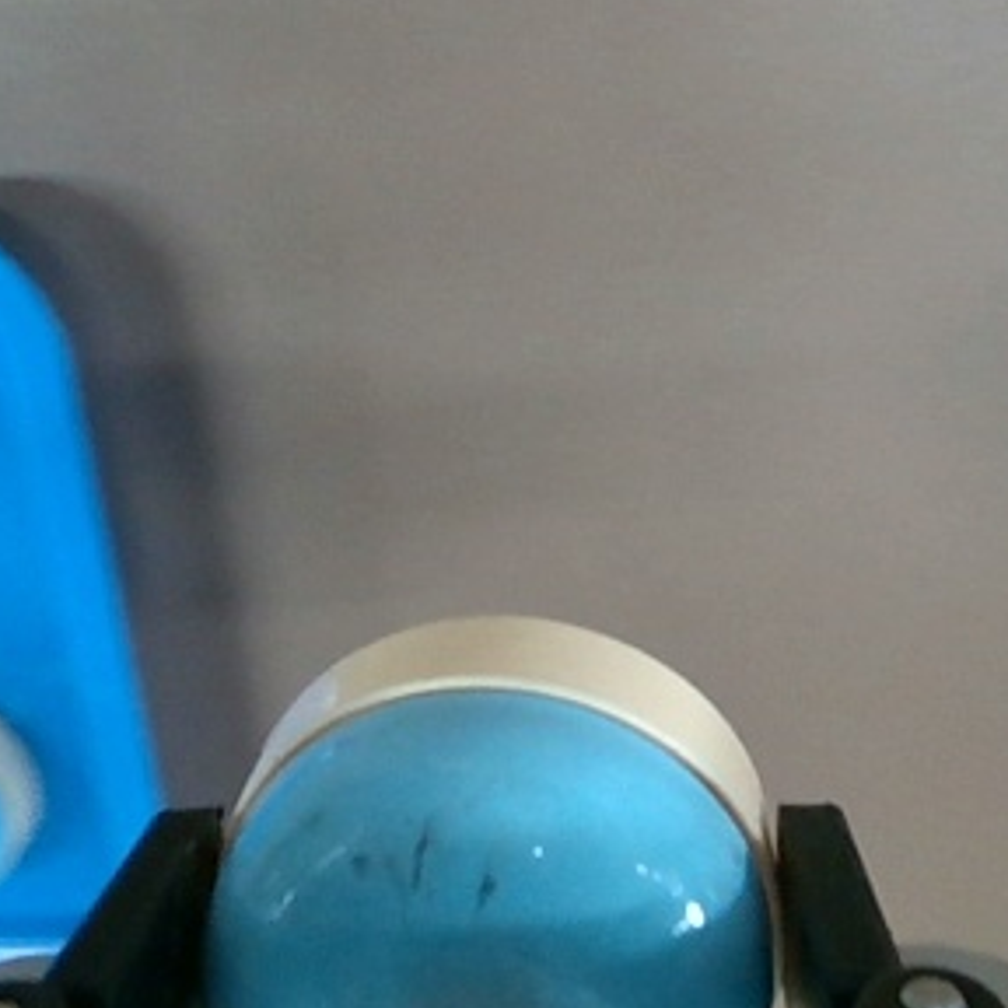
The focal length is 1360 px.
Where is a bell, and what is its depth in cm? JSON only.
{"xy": [488, 922], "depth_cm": 12.3}
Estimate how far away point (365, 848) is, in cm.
12.7
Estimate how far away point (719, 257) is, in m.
0.306
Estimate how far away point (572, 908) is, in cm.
12.4
